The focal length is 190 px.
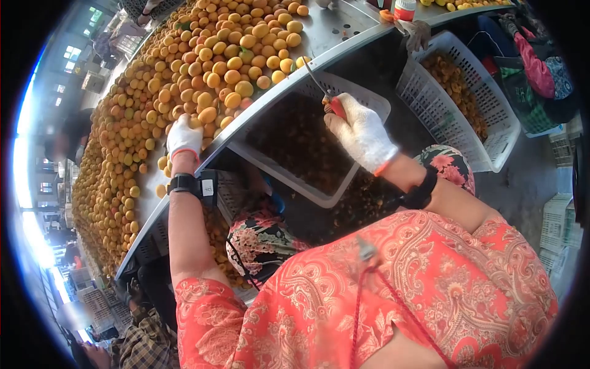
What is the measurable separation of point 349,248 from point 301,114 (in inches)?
23.22

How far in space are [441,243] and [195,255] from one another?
33.6 centimetres

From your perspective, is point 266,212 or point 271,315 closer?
point 271,315

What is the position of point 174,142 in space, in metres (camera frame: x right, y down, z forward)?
(-0.264, -0.082, 0.320)

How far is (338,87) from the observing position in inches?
21.33

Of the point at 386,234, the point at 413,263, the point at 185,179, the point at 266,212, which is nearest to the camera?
the point at 413,263

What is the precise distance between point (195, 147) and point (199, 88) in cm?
21.5

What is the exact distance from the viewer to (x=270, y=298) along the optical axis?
0.218 m

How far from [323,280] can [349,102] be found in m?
0.246

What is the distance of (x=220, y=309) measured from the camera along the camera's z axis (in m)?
0.171

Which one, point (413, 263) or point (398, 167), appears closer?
point (413, 263)

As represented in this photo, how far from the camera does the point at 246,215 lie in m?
0.464

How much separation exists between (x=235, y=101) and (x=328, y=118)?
0.239m

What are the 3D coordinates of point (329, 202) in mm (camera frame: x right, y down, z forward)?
(75, 56, 503)

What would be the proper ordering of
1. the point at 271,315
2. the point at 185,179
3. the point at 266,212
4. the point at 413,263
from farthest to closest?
the point at 266,212, the point at 185,179, the point at 271,315, the point at 413,263

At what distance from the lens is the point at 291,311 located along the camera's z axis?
0.596 feet

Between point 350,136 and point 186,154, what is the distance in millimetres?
293

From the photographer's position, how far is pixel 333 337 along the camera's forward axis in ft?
0.450

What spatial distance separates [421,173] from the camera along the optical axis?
9.07 inches

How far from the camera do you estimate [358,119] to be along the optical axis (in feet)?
0.806

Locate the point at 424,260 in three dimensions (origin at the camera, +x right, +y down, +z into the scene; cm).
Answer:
(13.2, 8.4, 15.8)

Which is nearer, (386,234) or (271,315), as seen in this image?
(271,315)

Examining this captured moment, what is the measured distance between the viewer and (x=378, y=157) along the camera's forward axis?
24.3 centimetres
